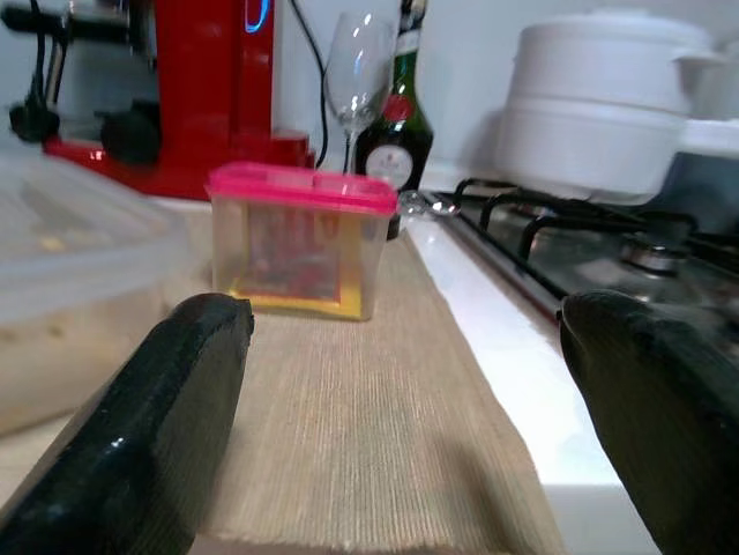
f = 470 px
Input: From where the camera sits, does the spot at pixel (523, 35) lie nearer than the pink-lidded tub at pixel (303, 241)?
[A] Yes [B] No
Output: [B] No
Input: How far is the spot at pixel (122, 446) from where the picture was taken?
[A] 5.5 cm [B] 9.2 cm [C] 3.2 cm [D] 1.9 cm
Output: [A] 5.5 cm
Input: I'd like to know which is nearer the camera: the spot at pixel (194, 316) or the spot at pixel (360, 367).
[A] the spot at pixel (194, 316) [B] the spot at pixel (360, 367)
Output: [A] the spot at pixel (194, 316)
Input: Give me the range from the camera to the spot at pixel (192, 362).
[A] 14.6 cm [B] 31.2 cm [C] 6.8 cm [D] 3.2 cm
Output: [C] 6.8 cm
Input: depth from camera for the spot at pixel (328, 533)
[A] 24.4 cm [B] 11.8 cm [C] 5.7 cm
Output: [B] 11.8 cm
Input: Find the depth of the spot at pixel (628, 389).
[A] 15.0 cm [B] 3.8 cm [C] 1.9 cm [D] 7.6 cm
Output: [D] 7.6 cm
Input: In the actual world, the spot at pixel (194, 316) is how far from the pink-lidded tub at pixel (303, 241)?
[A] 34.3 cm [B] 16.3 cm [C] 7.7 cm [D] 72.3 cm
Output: [B] 16.3 cm
